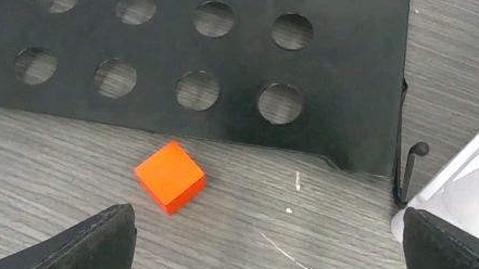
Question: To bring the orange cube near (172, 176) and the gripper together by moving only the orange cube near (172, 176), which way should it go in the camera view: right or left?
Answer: right

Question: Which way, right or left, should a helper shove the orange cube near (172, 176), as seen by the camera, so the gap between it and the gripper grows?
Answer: left

